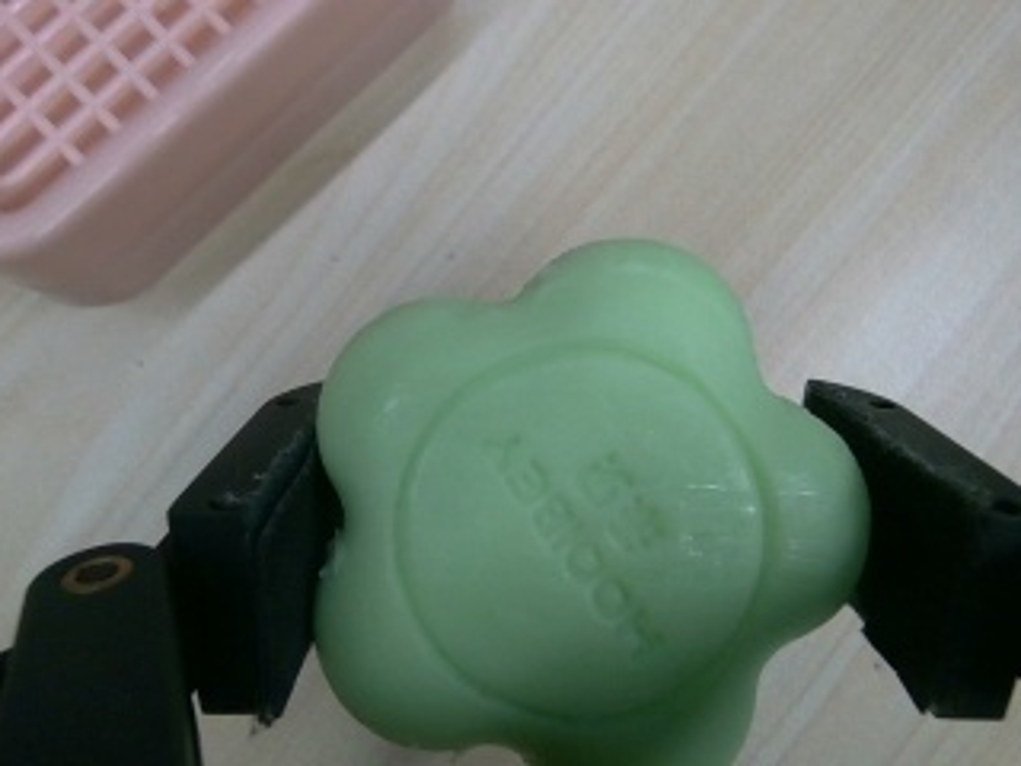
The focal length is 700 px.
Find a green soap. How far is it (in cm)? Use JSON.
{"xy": [604, 534], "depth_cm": 6.9}
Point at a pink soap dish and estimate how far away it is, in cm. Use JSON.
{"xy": [65, 129], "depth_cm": 13.5}
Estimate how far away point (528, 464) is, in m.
0.070
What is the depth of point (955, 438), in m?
0.154
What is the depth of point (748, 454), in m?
0.071
